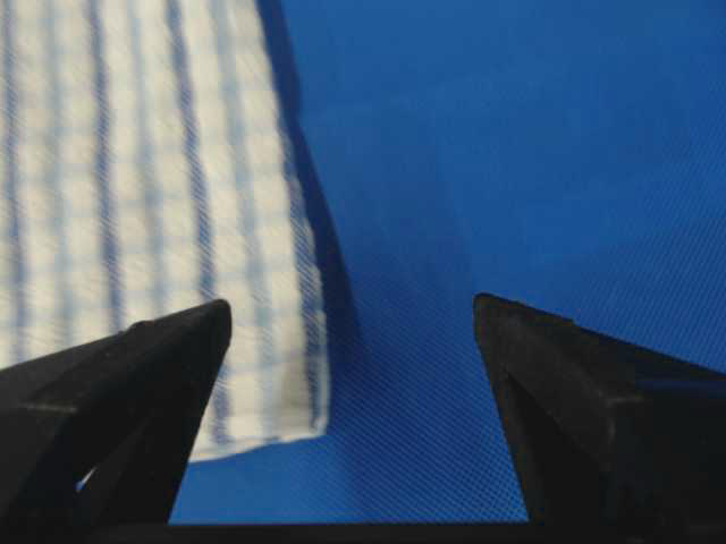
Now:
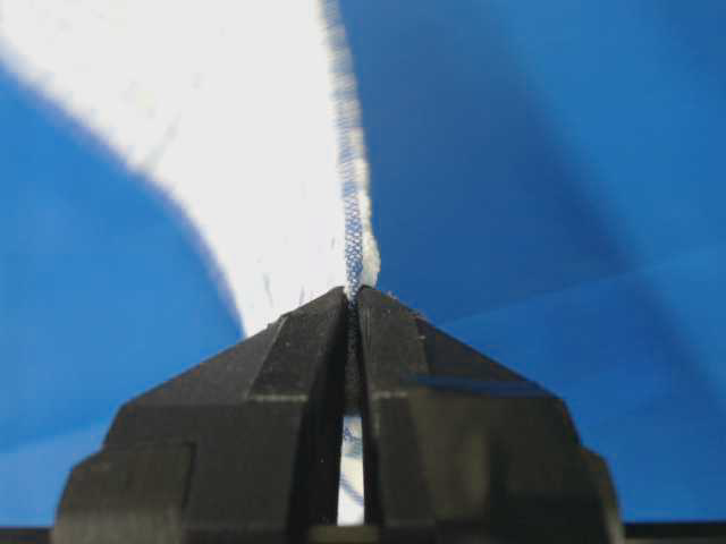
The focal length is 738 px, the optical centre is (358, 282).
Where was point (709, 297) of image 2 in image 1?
out of view
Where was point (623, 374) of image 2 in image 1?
[700, 172]
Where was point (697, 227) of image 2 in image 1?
out of view
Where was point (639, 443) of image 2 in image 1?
[711, 269]
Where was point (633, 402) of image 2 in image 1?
[709, 212]
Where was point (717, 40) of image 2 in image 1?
out of view
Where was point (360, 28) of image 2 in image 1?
out of view
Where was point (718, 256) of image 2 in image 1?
out of view
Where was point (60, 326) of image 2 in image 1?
out of view
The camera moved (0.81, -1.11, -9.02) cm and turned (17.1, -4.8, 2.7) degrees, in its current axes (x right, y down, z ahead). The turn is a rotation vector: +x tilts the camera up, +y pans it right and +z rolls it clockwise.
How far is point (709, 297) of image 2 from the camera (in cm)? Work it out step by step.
Match in image 1: out of view, so can't triangulate
Estimated depth ~ 29.4 cm
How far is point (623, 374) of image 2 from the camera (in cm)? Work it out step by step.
Match in image 1: (700, 172)
Lens distortion: small
Without the rotation = (700, 172) rotated by (-17.1, 4.8, -2.7) degrees = (777, 376)
Parallax in x = 777 - 623 = 154 px
Pixels from centre = 777 - 358 = 419 px
Depth = (focal length * move right - pixels from centre * move ahead) / parallax = (738 * 0.81 - 419 * (-9.02)) / 154 = (597.78 - (-3779.38)) / 154 = 4377.16 / 154 = 28.4 cm
